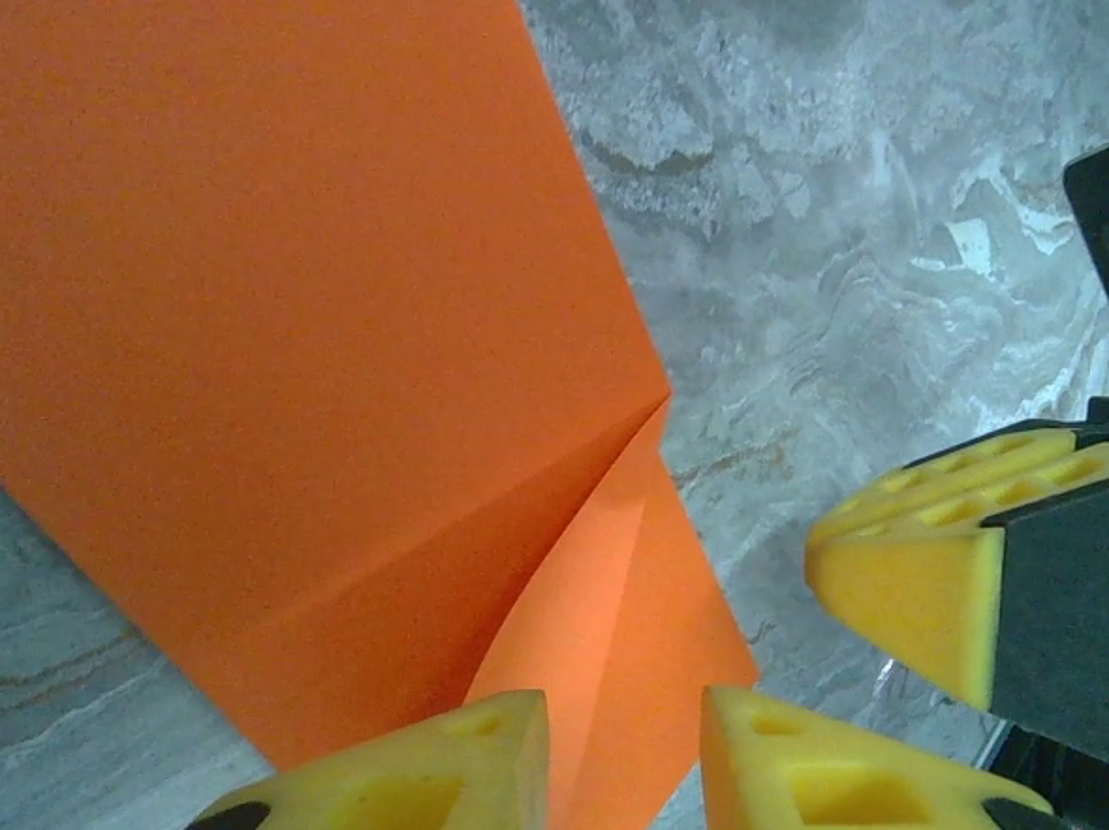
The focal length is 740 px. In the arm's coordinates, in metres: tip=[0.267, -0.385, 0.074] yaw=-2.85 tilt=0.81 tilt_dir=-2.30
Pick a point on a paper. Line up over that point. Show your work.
Paper: at (339, 338)
Going straight down, the gripper lands at: (419, 630)
Offset right in the picture ~ -0.014 m
Offset up in the picture ~ 0.052 m
Picture right, in the arm's axes = (cos(yaw), sin(yaw)) = (cos(-2.85), sin(-2.85)) = (-0.958, -0.287)
Picture up, in the arm's axes = (-sin(yaw), cos(yaw)) = (0.287, -0.958)
Move = offset right * picture right + offset up * picture up = -0.014 * (-0.958, -0.287) + 0.052 * (0.287, -0.958) = (0.028, -0.046) m
Goal = tip + move = (0.267, -0.385) + (0.028, -0.046) = (0.295, -0.431) m
Length of the move = sqrt(0.028**2 + (-0.046)**2) = 0.054 m
Already lined up (within 0.02 m)? 0.054 >= 0.02, so no
